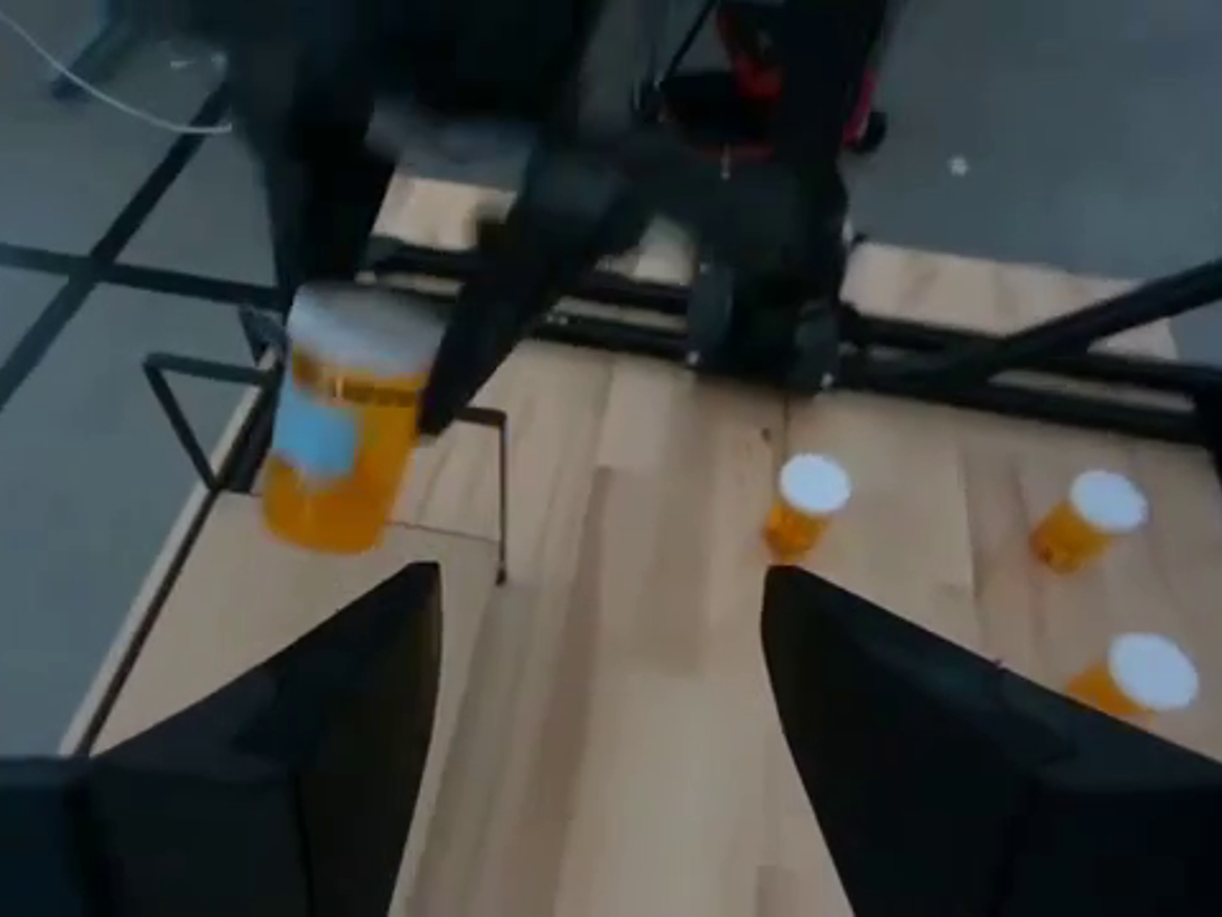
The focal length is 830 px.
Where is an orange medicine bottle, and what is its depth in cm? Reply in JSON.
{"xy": [365, 334], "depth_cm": 21.3}
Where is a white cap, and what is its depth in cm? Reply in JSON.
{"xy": [1151, 666], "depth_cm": 47.3}
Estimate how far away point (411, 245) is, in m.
0.733
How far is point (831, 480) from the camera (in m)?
0.544
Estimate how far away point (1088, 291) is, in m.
0.740
